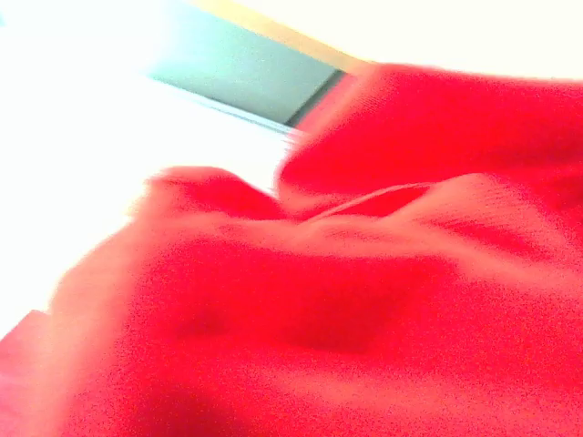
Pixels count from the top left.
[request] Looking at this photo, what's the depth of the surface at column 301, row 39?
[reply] The depth is 639 millimetres.
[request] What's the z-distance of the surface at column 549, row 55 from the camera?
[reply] The surface at column 549, row 55 sits about 380 millimetres away.
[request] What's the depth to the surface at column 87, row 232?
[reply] Somewhere near 659 millimetres.
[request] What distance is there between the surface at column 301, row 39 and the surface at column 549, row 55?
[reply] Somewhere around 392 millimetres.
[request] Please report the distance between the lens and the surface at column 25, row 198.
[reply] About 631 millimetres.
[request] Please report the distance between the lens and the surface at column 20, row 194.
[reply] That's 629 millimetres.
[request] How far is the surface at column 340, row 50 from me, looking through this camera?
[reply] Estimated at 653 millimetres.
